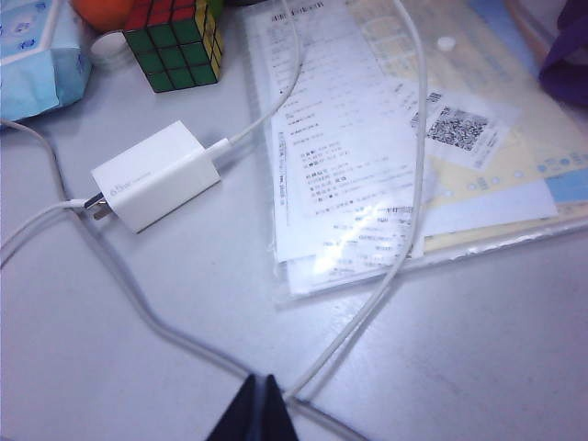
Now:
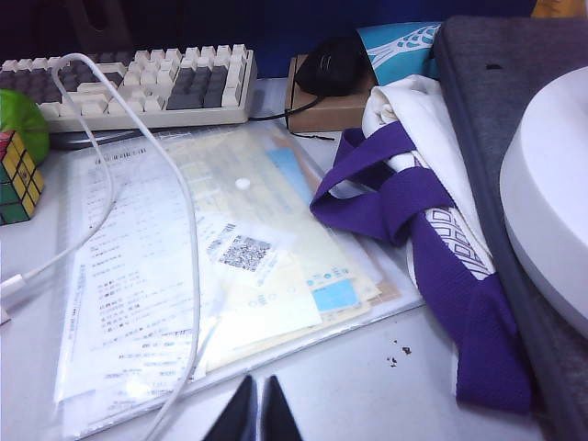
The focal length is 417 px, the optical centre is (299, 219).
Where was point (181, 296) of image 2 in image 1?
[389, 172]
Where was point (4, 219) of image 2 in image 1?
[194, 80]
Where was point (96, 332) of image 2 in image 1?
[307, 200]
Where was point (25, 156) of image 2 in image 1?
[207, 12]
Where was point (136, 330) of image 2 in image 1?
[346, 202]
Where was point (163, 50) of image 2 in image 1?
out of view
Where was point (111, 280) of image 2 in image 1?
[313, 150]
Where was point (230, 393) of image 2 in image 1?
[451, 275]
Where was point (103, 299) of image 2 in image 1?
[308, 168]
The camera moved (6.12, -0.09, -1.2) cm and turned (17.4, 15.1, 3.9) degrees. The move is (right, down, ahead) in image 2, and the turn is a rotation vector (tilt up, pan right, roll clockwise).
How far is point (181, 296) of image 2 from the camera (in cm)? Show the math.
In image 1: (389, 172)
Lens distortion: small
Corrected for the turn = (389, 172) rotated by (-17.4, -15.1, -3.9) degrees = (278, 298)
Parallax in x = 278 − 181 = 97 px
Pixels from centre = 278 − 299 = -21 px
Depth = (focal length × move right − pixels from centre × move ahead) / parallax = (417 × 6.12 − (-21) × (-1.2)) / 97 = (2552.04 − 25.2) / 97 = 2526.84 / 97 = 26.0 cm
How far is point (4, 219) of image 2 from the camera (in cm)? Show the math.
In image 1: (194, 80)
Lens distortion: small
Corrected for the turn = (194, 80) rotated by (-17.4, -15.1, -3.9) degrees = (69, 216)
Parallax in x = 69 − 4 = 65 px
Pixels from centre = 69 − 299 = -230 px
Depth = (focal length × move right − pixels from centre × move ahead) / parallax = (417 × 6.12 − (-230) × (-1.2)) / 65 = (2552.04 − 276) / 65 = 2276.04 / 65 = 35.0 cm
